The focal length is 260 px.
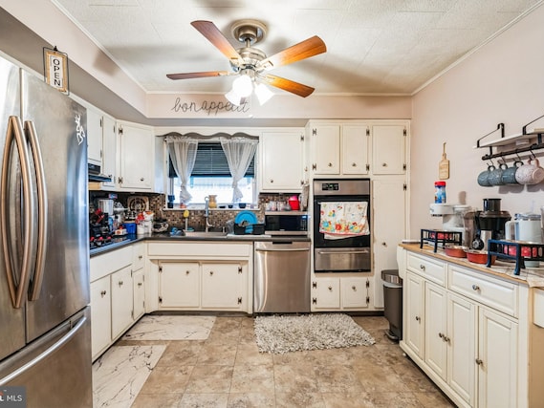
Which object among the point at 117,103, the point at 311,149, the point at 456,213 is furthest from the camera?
the point at 311,149

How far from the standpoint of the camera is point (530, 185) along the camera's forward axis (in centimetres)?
168

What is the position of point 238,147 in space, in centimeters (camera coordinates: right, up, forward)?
(-46, 77, 355)

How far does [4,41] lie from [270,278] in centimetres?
280

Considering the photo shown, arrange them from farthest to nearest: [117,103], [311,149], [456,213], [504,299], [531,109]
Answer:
[311,149]
[117,103]
[456,213]
[531,109]
[504,299]

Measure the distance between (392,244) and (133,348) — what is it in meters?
2.86

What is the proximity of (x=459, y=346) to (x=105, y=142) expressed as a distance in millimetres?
3469

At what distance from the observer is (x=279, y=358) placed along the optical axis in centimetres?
220

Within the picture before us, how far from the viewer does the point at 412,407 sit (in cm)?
171

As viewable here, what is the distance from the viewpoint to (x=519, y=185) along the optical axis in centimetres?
175

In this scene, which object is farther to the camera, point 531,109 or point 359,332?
point 359,332

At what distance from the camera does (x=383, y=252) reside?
304 centimetres

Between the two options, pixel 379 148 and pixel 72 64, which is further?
pixel 379 148

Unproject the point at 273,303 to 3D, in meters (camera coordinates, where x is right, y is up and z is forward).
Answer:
(0.02, -1.13, 2.97)

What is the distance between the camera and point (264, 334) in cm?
255

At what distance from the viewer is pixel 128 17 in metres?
1.73

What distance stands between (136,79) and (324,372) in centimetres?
319

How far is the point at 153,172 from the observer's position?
3249 millimetres

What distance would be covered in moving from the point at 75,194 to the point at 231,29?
1509 millimetres

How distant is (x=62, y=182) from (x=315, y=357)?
2.19m

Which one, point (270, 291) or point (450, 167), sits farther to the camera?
point (270, 291)

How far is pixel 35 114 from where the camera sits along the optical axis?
3.19ft

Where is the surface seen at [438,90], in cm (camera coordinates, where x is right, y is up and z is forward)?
(161, 111, 258)
